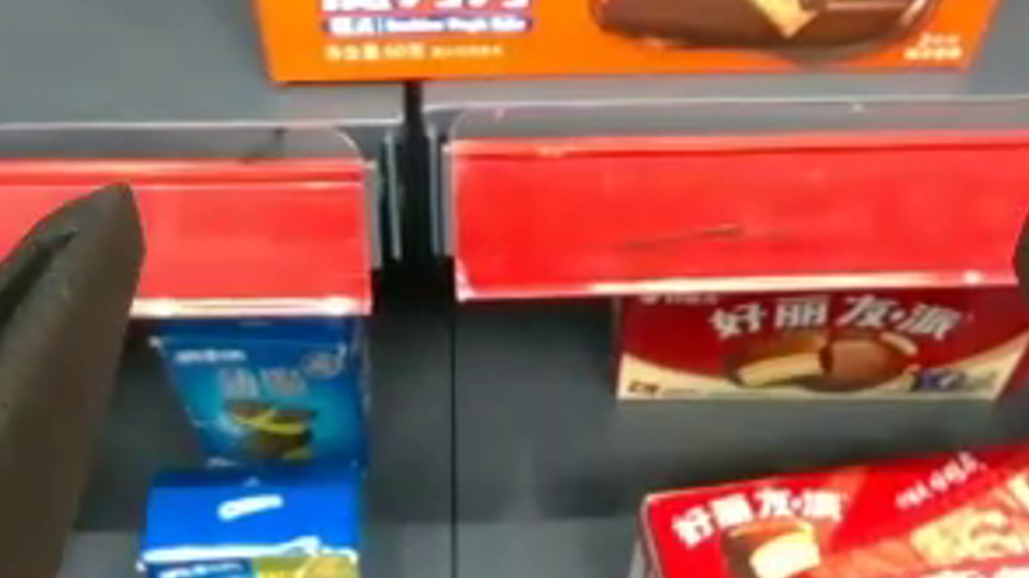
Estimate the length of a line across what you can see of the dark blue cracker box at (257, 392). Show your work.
True size ≈ 10.1 cm
Endpoints: (176, 392), (365, 392)
Size in the image = 365 - 176 = 189 px
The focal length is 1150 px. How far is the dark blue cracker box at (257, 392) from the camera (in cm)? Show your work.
Depth = focal length · true size / size in the image = 1150 · 10.1 / 189 = 61.5 cm
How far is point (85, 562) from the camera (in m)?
0.645
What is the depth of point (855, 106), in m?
0.288
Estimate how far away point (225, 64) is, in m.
0.297
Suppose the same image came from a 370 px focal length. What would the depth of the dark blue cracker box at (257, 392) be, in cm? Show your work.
Depth = focal length · true size / size in the image = 370 · 10.1 / 189 = 19.8 cm
